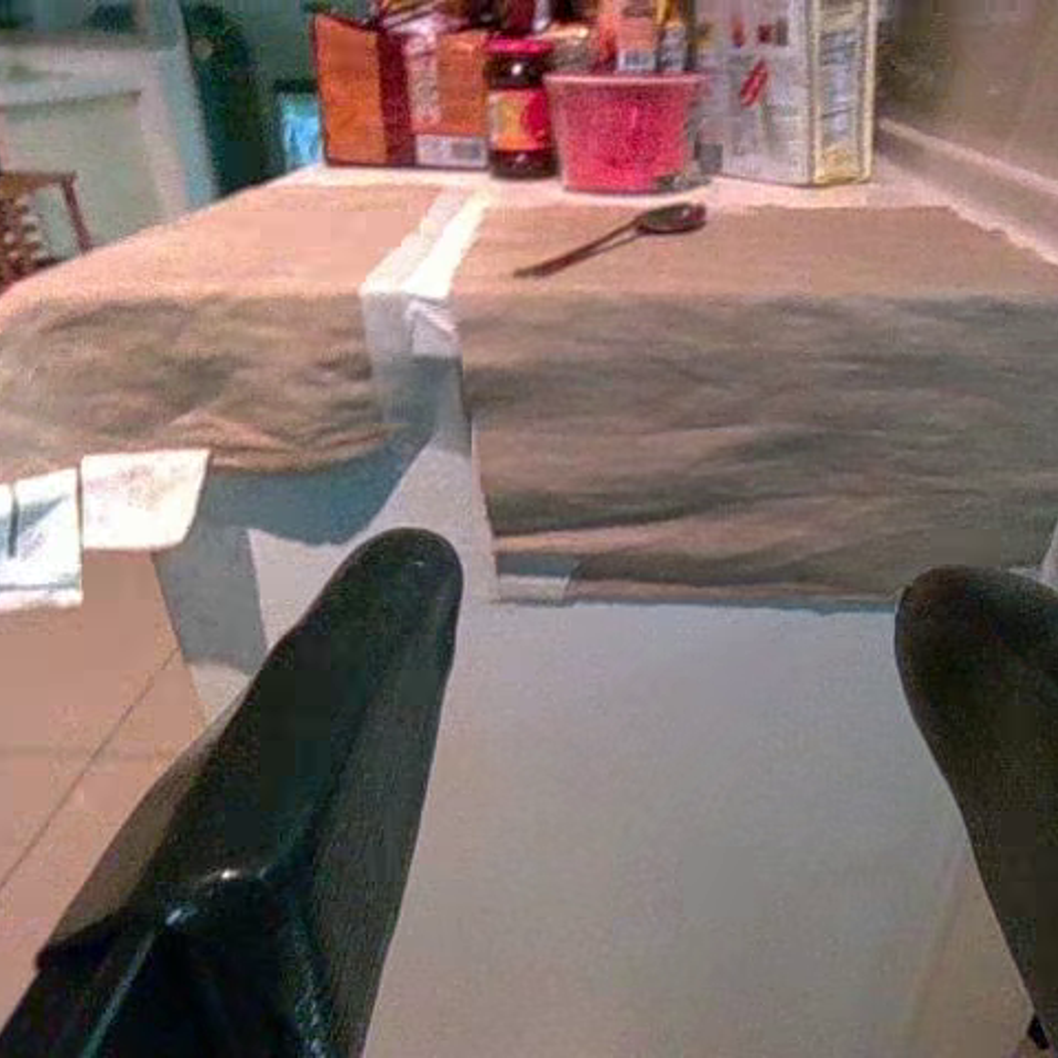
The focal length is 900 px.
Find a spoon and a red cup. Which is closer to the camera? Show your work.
Spoon: at (618, 228), depth ≈ 56.2 cm
Red cup: at (622, 128), depth ≈ 66.3 cm
Depths: 56.2 < 66.3
Closer to the camera: spoon
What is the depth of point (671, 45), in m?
0.765
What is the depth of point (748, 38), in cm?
70.7
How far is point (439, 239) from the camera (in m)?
0.542
